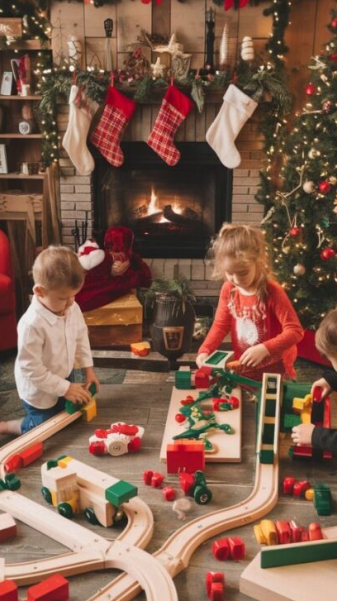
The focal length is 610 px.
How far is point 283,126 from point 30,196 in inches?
74.1

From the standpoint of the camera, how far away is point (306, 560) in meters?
1.41

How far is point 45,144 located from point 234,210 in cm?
146

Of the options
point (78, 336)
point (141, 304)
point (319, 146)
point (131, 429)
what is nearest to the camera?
point (131, 429)

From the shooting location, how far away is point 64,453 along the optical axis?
1858 millimetres

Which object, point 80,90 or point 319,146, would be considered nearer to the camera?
point 319,146

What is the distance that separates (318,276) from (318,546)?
7.57 ft

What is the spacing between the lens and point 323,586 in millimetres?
1348

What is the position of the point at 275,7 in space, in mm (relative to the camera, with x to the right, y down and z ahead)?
(714, -1958, 4005)

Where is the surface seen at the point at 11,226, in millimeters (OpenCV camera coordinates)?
(-1169, -550, 4569)

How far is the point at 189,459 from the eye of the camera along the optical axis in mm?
1746

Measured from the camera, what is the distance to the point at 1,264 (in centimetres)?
371

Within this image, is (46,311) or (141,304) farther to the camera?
(141,304)

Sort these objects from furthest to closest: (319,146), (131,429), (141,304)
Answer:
(141,304), (319,146), (131,429)

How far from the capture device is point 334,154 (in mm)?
3383

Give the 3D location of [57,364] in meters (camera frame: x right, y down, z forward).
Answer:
(-0.41, 0.24, 2.29)

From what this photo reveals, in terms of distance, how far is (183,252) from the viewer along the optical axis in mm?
4694

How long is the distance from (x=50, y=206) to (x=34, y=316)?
2.50 m

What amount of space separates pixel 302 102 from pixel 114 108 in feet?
4.53

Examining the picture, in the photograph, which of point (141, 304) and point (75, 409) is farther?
point (141, 304)

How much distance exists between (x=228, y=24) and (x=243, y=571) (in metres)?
3.64

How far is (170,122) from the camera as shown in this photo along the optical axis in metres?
4.23

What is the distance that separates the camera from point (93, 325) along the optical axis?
12.7 feet
